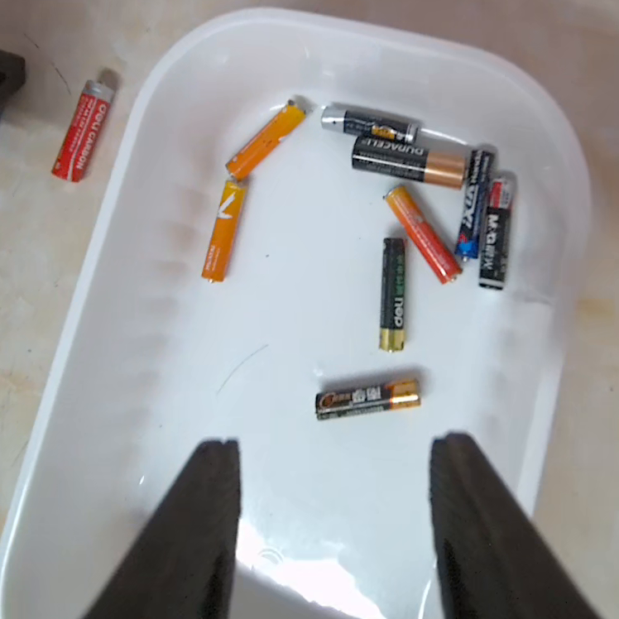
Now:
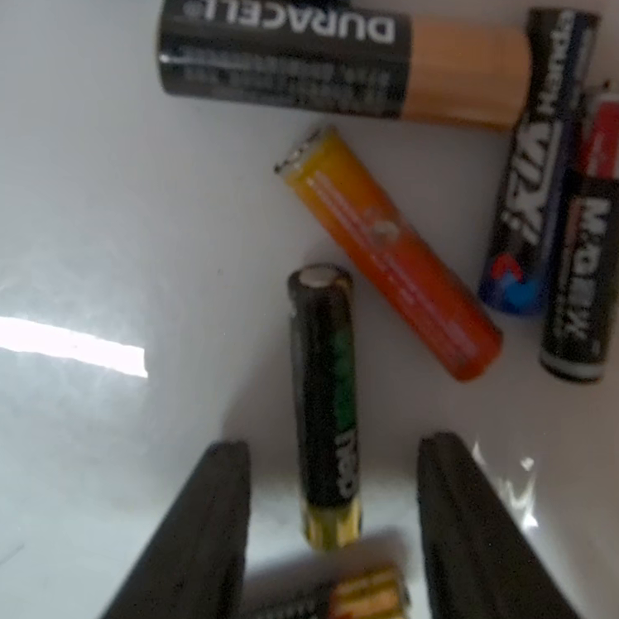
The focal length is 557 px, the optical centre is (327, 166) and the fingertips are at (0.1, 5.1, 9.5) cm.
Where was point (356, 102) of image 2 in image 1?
[409, 174]
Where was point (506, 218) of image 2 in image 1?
[462, 220]
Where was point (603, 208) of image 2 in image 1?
[496, 218]
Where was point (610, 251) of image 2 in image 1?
[500, 236]
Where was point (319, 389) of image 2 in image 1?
[390, 275]
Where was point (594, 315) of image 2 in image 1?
[495, 260]
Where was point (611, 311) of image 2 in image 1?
[503, 261]
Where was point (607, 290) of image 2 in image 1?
[500, 251]
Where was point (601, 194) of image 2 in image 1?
[495, 213]
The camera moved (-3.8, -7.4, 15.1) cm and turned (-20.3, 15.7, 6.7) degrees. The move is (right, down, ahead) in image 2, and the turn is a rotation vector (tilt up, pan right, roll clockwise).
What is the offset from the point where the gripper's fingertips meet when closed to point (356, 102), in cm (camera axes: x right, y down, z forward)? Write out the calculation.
Same point in image 1: (409, 174)
Lens distortion: small
Corrected for the turn = (409, 174) rotated by (20.3, -15.7, -6.7) degrees = (243, -33)
Parallax in y = -33 - 102 = -135 px
Pixels from centre = -33 - 166 = -199 px
Depth = (focal length * move down - pixels from centre * move ahead) / parallax = (557 * (-7.4) - (-199) * 15.1) / (-135) = (-4121.8 - (-3004.9)) / (-135) = -1116.9 / (-135) = 8.3 cm
Right of the camera = (x - centre x) * depth / focal length = (356 - 327) * 8.3 / 557 = 0.4 cm
Down from the camera = (y - centre y) * depth / focal length = (102 - 166) * 8.3 / 557 = -1.0 cm
Offset = (right, down, depth) - fingertips = (0.4, -1.0, 8.3) - (0.1, 5.1, 9.5) = (0.3, -6.1, -1.2) cm
Is that point where the fingertips would close? no
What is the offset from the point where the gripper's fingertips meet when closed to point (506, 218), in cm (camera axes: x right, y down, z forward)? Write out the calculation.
Same point in image 1: (462, 220)
Lens distortion: small
Corrected for the turn = (462, 220) rotated by (20.3, -15.7, -6.7) degrees = (301, 12)
Parallax in y = 12 - 218 = -206 px
Pixels from centre = 12 - 166 = -154 px
Depth = (focal length * move down - pixels from centre * move ahead) / parallax = (557 * (-7.4) - (-154) * 15.1) / (-206) = (-4121.8 - (-2325.4)) / (-206) = -1796.4 / (-206) = 8.7 cm
Right of the camera = (x - centre x) * depth / focal length = (506 - 327) * 8.7 / 557 = 2.8 cm
Down from the camera = (y - centre y) * depth / focal length = (218 - 166) * 8.7 / 557 = 0.8 cm
Offset = (right, down, depth) - fingertips = (2.8, 0.8, 8.7) - (0.1, 5.1, 9.5) = (2.7, -4.3, -0.8) cm
Is that point where the fingertips would close? no
